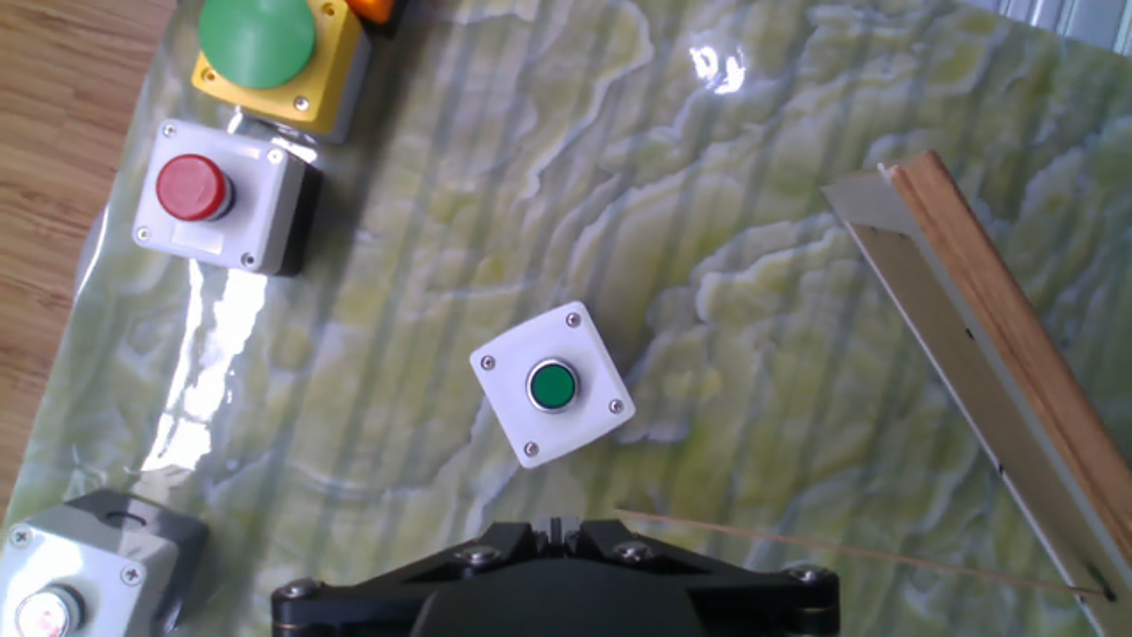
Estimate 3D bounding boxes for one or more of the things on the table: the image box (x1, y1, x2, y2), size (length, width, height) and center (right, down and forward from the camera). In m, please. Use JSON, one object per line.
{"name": "white red button box", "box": [133, 120, 320, 276], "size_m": [0.077, 0.071, 0.091], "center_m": [-0.191, -0.066, 0.457]}

